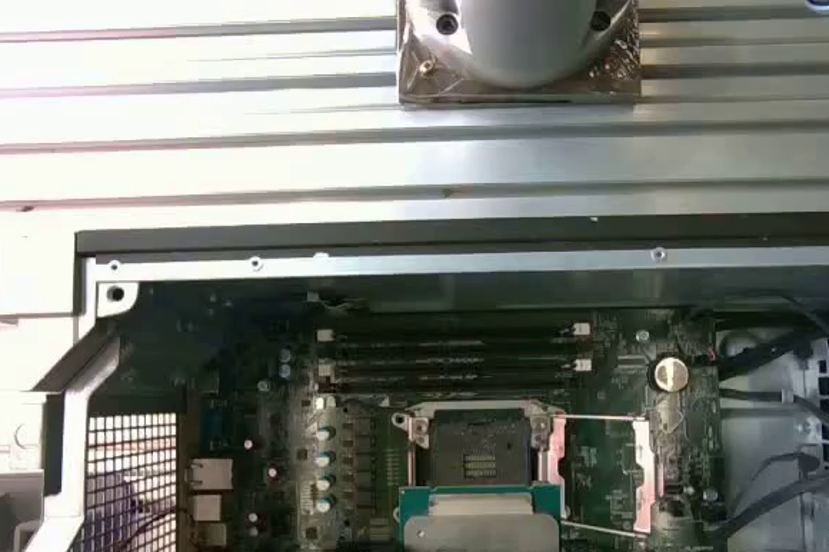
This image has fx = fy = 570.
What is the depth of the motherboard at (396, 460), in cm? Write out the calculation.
True size ≈ 30.0 cm
Opposite edges: (202, 454), (722, 471)
Apparent size = sqrt((722 - 202)^2 + (471 - 454)^2) = 520 px
Distance = focal length * true size / apparent size = 570 * 30.0 / 520 = 32.9 cm
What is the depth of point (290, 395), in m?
0.34
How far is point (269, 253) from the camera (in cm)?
19.6
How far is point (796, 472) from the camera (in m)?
0.34
